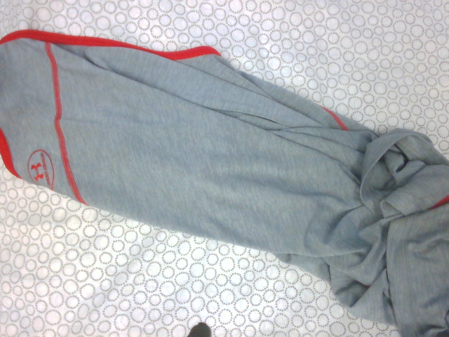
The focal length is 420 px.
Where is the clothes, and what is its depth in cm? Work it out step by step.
Pixel: (211, 169)
Edges: (204, 237), (267, 83)
Span in pixels = √((267 − 204)² + (237 − 83)²) = 166 px
Real span ≈ 19.9 cm
Distance = focal length × real span ÷ span in pixels = 420 × 19.9 ÷ 166 = 50.3 cm
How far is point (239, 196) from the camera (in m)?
0.491
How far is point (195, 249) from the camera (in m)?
0.510
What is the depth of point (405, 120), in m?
0.530
